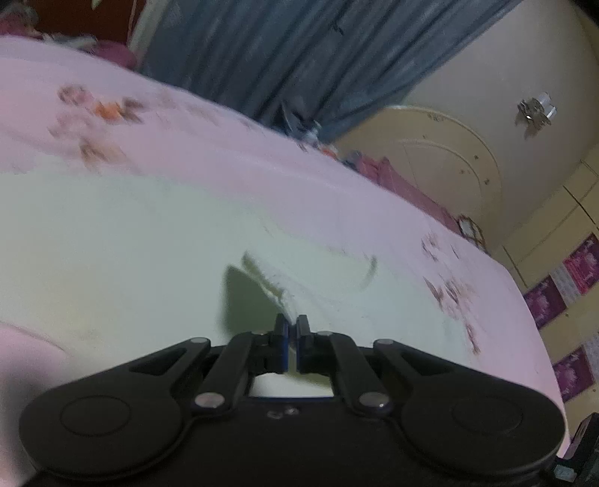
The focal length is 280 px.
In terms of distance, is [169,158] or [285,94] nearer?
[169,158]

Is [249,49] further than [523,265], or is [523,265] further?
[523,265]

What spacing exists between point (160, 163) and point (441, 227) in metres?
0.62

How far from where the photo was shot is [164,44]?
0.99 m

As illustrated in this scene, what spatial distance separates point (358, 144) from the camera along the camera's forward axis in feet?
5.02

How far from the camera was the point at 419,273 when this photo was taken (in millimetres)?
399

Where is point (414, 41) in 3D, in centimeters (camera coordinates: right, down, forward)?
(64.7, -113.0, 104.9)

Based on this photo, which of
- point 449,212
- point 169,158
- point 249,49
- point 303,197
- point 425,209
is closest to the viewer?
point 169,158

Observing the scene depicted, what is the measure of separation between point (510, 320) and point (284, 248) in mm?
661

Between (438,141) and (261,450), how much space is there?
1891 millimetres

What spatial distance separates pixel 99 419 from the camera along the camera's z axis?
0.04 metres

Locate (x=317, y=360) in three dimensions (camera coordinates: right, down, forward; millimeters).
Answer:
(9, 41, 103)

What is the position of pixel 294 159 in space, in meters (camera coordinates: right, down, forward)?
(0.002, -0.138, 0.393)

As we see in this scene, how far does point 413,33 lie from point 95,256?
1.64m

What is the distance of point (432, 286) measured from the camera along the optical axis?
40.4 centimetres

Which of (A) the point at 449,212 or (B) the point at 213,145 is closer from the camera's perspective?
(B) the point at 213,145

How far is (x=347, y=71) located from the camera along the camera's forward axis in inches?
47.69

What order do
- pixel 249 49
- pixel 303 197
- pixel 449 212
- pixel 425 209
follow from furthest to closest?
pixel 449 212 → pixel 425 209 → pixel 249 49 → pixel 303 197

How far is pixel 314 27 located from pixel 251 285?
4.513 feet

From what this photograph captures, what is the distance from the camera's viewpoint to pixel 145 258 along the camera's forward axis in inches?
6.83

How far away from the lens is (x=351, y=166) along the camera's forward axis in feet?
5.05

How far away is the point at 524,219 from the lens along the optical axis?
6.571 ft

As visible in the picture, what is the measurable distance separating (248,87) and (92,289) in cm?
140.9
